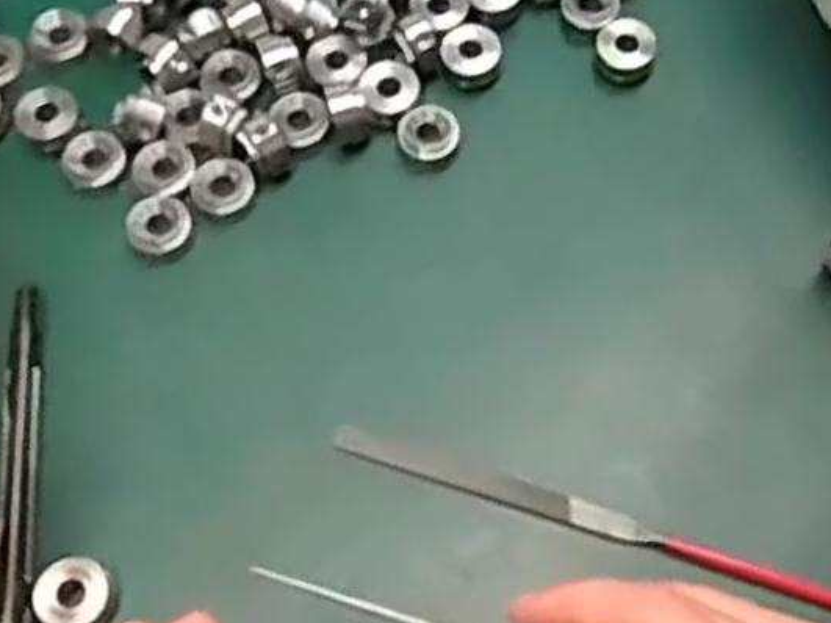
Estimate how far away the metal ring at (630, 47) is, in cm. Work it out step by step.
Edges: (626, 17), (626, 85)
True span ≈ 2.2 cm
Apparent span = 85 − 17 = 68 px
Focal length ≈ 1170 px
Depth = focal length × true span ÷ apparent span = 1170 × 2.2 ÷ 68 = 37.9 cm
